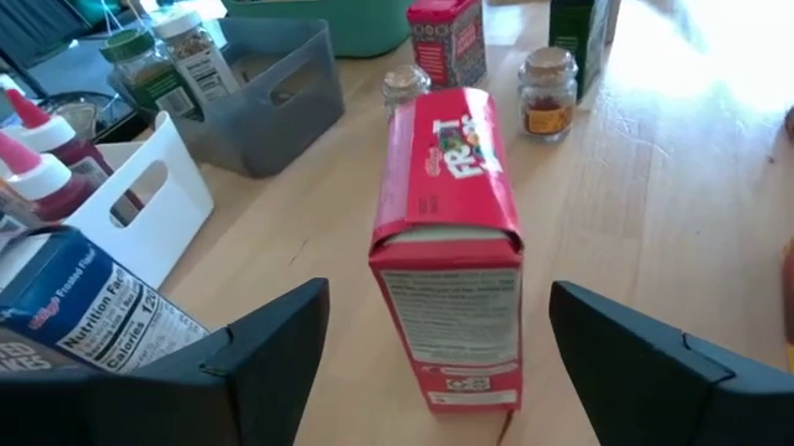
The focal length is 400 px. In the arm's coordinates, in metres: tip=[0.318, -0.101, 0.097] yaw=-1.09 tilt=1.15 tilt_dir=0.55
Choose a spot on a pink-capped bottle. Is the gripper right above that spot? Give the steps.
Pink-capped bottle: pixel (42, 180)
Spot straight below the gripper: (437, 296)
Offset right in the picture ≈ -0.224 m
Offset up in the picture ≈ 0.119 m
Picture right, in the arm's axes = (cos(yaw), sin(yaw)) = (cos(-1.09), sin(-1.09)) = (0.462, -0.887)
Picture up, in the arm's axes = (-sin(yaw), cos(yaw)) = (0.887, 0.462)
Move = offset right · picture right + offset up · picture up = -0.224 · (0.462, -0.887) + 0.119 · (0.887, 0.462) = (0.002, 0.254) m
New position = tip + move = (0.318, -0.101) + (0.002, 0.254) = (0.320, 0.153) m
Distance to move = √(0.002² + 0.254²) = 0.254 m
Lined up (within 0.02 m)? 0.254 ≥ 0.02, so no
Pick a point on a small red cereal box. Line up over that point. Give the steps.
Small red cereal box: pixel (444, 20)
Spot straight below the gripper: (437, 296)
Offset right in the picture ≈ 0.022 m
Offset up in the picture ≈ 0.281 m
Picture right, in the arm's axes = (cos(yaw), sin(yaw)) = (cos(-1.09), sin(-1.09)) = (0.462, -0.887)
Picture up, in the arm's axes = (-sin(yaw), cos(yaw)) = (0.887, 0.462)
Move = offset right · picture right + offset up · picture up = 0.022 · (0.462, -0.887) + 0.281 · (0.887, 0.462) = (0.259, 0.110) m
New position = tip + move = (0.318, -0.101) + (0.259, 0.110) = (0.577, 0.009) m
Distance to move = √(0.259² + 0.110²) = 0.281 m
Lined up before the move (within 0.02 m)? 0.281 ≥ 0.02, so no
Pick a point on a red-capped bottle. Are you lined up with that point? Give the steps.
Red-capped bottle: pixel (45, 131)
Spot straight below the gripper: (437, 296)
Offset right in the picture ≈ -0.260 m
Offset up in the picture ≈ 0.175 m
Picture right, in the arm's axes = (cos(yaw), sin(yaw)) = (cos(-1.09), sin(-1.09)) = (0.462, -0.887)
Picture up, in the arm's axes = (-sin(yaw), cos(yaw)) = (0.887, 0.462)
Move = offset right · picture right + offset up · picture up = -0.260 · (0.462, -0.887) + 0.175 · (0.887, 0.462) = (0.035, 0.311) m
New position = tip + move = (0.318, -0.101) + (0.035, 0.311) = (0.353, 0.210) m
Distance to move = √(0.035² + 0.311²) = 0.313 m
Lined up (within 0.02 m)? 0.313 ≥ 0.02, so no
